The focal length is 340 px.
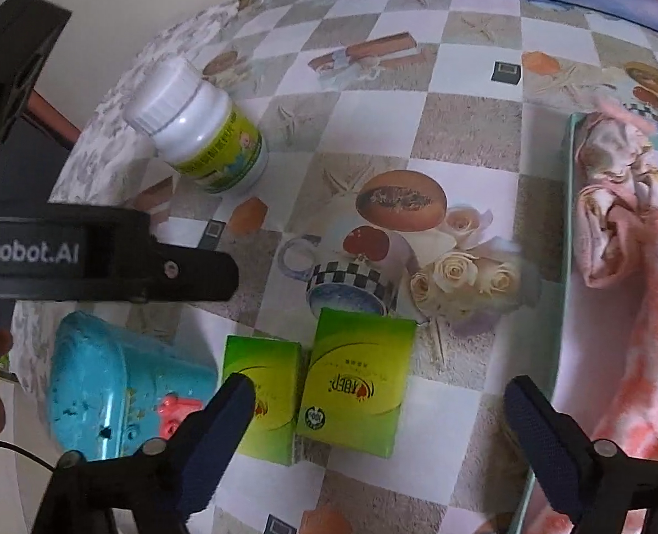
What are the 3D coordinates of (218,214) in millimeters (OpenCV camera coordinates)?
(-83, -39, 240)

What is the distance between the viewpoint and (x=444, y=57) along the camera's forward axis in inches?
8.40

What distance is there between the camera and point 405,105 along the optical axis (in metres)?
0.210

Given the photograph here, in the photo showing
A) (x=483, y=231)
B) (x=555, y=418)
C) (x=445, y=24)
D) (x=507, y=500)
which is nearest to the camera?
(x=555, y=418)

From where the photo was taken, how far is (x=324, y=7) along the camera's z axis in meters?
0.301

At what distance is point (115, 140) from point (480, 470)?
0.526m

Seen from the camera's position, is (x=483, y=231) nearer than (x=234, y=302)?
Yes

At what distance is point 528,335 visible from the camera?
0.140 m

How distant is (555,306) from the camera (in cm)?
13.8

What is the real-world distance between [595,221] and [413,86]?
0.158m

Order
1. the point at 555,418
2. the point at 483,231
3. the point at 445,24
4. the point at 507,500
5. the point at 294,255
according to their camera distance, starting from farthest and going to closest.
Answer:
the point at 445,24 → the point at 294,255 → the point at 483,231 → the point at 507,500 → the point at 555,418

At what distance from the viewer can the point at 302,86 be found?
256 mm

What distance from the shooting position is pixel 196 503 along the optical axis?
0.063m

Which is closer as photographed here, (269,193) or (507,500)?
(507,500)

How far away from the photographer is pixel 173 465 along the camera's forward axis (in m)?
0.064

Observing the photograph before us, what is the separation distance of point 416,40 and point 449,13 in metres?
0.056

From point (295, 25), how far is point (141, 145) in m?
0.218

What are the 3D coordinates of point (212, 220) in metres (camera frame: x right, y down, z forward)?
(-0.087, -0.035, 0.240)

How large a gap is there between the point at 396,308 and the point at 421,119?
0.412ft

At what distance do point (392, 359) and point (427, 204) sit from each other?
0.091 metres

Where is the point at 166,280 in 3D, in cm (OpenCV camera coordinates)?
(-5.0, 0.3, 9.4)

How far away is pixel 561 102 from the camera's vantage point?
0.549ft

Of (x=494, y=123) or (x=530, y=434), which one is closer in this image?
(x=530, y=434)
